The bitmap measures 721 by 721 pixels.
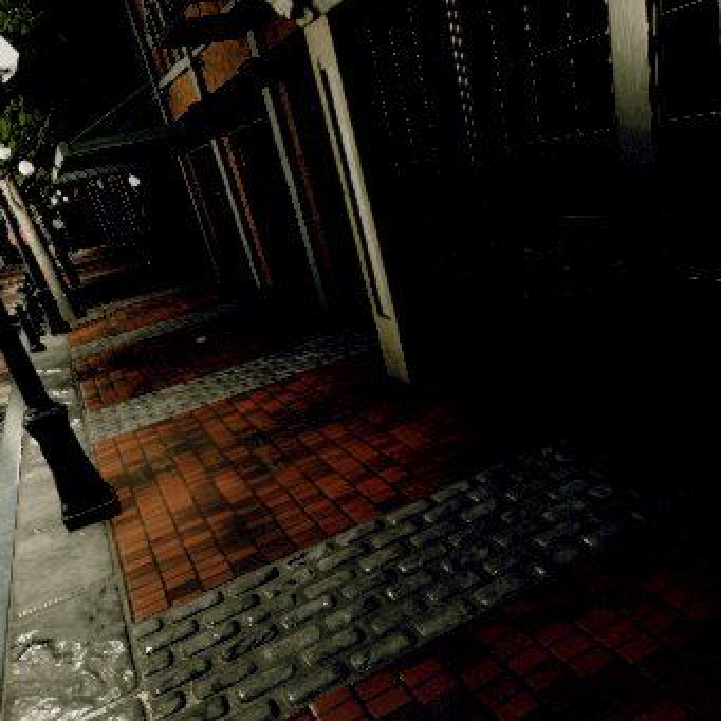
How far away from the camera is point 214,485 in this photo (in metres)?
5.39

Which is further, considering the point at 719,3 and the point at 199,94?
the point at 199,94

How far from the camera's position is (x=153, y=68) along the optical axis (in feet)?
57.1

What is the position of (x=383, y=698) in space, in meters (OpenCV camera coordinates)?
(0.10, 1.44, 2.67)

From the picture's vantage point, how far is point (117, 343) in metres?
12.2

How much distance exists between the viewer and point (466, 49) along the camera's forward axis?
4.49 metres

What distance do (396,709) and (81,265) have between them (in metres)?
33.9

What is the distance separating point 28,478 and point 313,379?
9.41ft

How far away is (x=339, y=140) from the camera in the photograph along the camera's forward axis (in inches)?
250

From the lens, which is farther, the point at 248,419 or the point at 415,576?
the point at 248,419

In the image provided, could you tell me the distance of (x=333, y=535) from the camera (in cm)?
409

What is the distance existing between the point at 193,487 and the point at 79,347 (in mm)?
8118

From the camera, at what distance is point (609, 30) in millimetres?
3309

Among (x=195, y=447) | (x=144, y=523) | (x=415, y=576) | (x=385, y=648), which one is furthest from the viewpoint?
(x=195, y=447)

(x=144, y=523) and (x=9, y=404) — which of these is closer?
(x=144, y=523)

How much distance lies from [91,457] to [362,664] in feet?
15.0

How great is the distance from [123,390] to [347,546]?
5919mm

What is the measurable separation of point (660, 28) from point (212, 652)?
353cm

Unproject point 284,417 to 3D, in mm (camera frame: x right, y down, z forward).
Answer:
(-692, 590, 6540)

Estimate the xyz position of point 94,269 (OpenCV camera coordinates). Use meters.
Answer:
(-10.37, -3.22, 29.52)

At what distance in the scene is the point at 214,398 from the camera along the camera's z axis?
7634 mm

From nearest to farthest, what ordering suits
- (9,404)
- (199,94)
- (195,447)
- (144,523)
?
(144,523)
(195,447)
(9,404)
(199,94)

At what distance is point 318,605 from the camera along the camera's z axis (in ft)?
11.2
